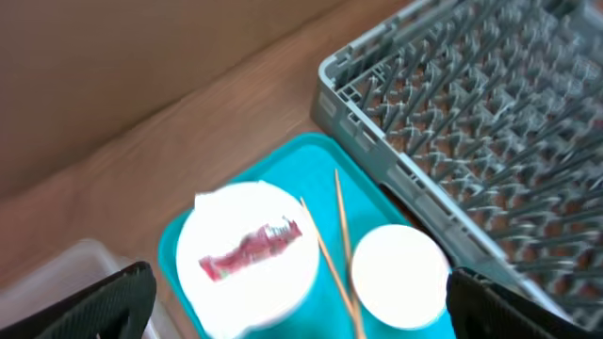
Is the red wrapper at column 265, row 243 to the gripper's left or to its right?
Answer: From what I can see, left.
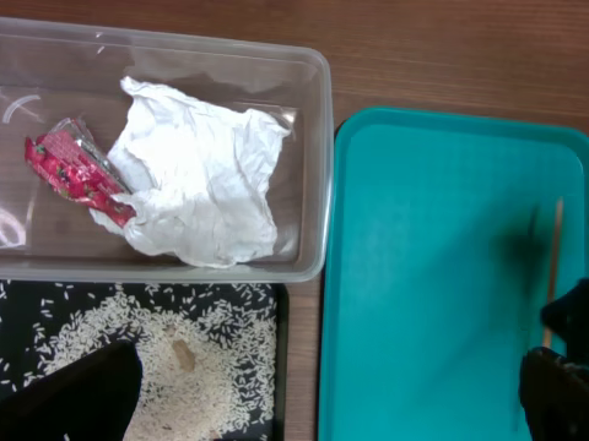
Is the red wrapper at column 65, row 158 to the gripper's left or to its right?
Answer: From what I can see, left.
